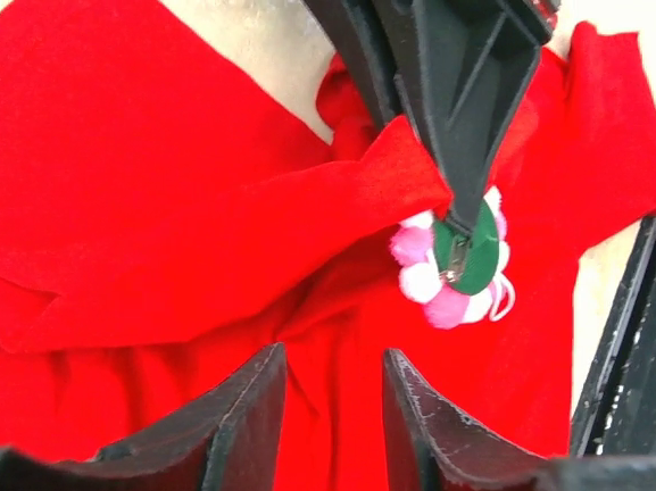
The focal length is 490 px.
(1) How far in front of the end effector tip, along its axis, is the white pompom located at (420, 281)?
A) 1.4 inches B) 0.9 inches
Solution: A)
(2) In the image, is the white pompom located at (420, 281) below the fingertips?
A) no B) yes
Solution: A)
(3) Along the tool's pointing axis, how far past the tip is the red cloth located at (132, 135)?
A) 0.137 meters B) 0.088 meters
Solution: A)
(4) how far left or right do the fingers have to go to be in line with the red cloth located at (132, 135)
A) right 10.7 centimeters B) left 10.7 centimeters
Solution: B)
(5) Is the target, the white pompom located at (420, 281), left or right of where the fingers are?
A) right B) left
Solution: A)
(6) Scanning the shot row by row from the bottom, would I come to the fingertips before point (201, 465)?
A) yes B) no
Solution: B)
